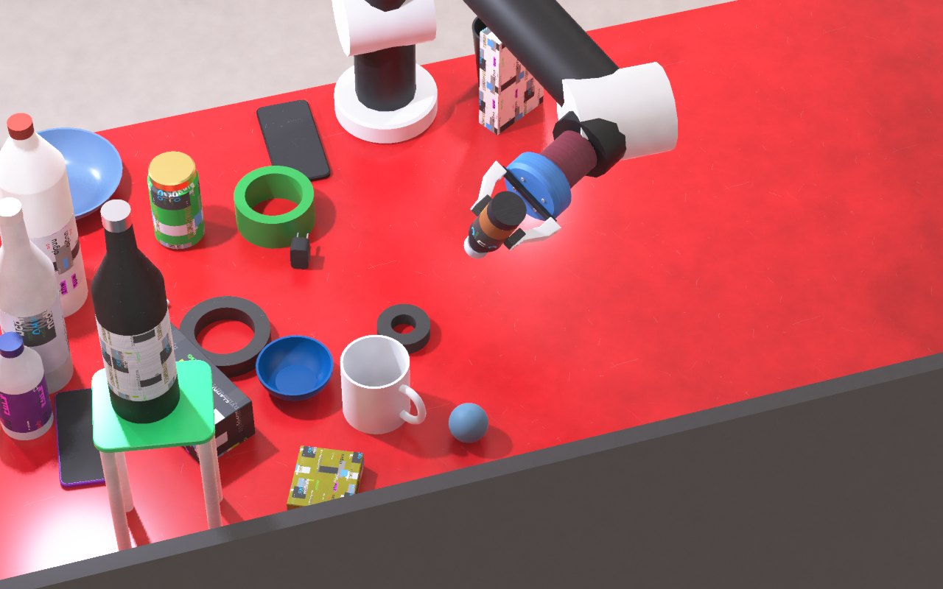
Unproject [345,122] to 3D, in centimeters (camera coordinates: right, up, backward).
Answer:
(-17.2, 23.4, -316.2)

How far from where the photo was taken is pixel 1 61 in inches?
180.59

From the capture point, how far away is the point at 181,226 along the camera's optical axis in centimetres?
299.3

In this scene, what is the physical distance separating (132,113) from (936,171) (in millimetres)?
1879

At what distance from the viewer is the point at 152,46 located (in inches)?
181.80

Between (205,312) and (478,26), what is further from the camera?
(478,26)

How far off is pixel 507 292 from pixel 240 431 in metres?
0.408

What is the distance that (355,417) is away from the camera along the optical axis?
282.4 cm

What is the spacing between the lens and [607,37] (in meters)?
3.303

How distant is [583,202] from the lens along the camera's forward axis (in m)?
3.093

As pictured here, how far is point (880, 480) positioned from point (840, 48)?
0.902 meters

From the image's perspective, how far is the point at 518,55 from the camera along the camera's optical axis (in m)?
2.782

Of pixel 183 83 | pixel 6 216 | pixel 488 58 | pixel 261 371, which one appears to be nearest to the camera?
pixel 6 216

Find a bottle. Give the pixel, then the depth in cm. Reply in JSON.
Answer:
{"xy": [133, 324], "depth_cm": 240.5}

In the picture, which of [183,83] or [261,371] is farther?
[183,83]

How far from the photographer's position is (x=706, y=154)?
10.340 ft

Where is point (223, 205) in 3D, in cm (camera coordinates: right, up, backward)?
(-32.9, 11.8, -308.4)

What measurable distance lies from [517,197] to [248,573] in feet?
1.783
